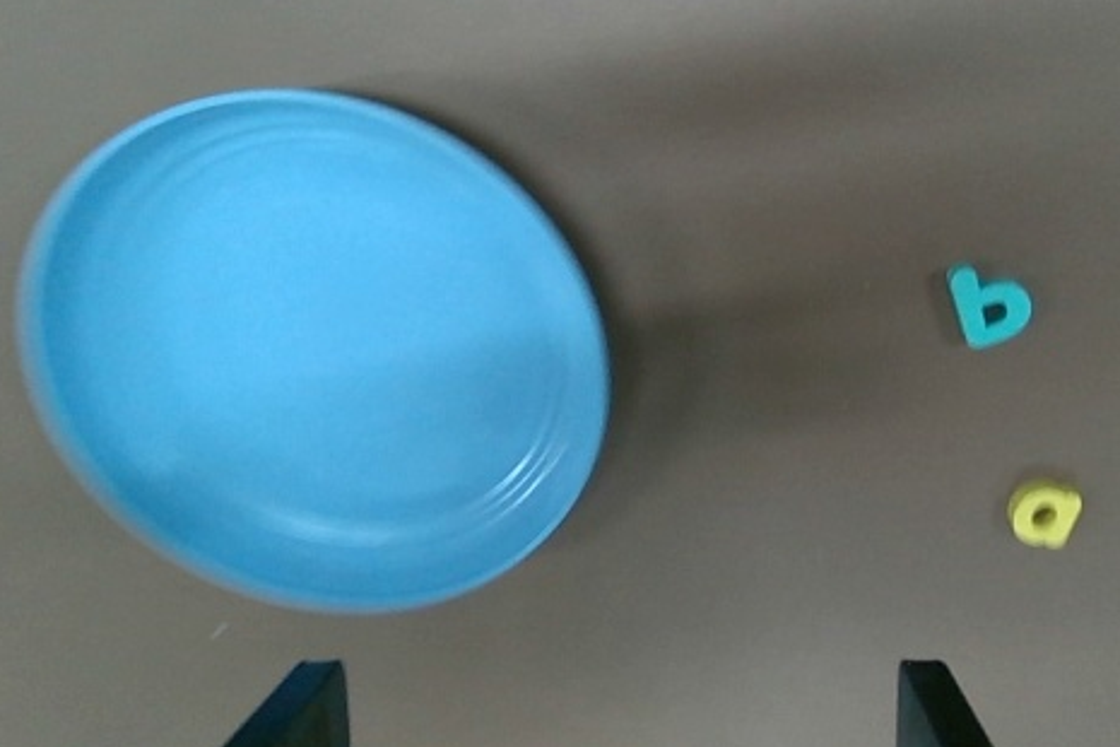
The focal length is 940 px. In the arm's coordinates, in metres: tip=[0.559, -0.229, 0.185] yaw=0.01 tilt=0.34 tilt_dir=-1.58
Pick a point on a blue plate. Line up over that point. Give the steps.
Blue plate: pixel (314, 343)
Going straight down, the gripper lands at: (654, 287)
Offset right in the picture ~ -0.122 m
Offset up in the picture ~ -0.015 m
Picture right, in the arm's axes = (cos(yaw), sin(yaw)) = (cos(0.01), sin(0.01)) = (1.000, 0.010)
Picture up, in the arm's axes = (-sin(yaw), cos(yaw)) = (-0.010, 1.000)
Move = offset right * picture right + offset up * picture up = -0.122 * (1.000, 0.010) + (-0.015) * (-0.010, 1.000) = (-0.122, -0.016) m
Goal = tip + move = (0.559, -0.229) + (-0.122, -0.016) = (0.437, -0.245) m
Distance to move = sqrt((-0.122)**2 + (-0.016)**2) = 0.123 m
Lined up already (within 0.02 m)? 0.123 >= 0.02, so no
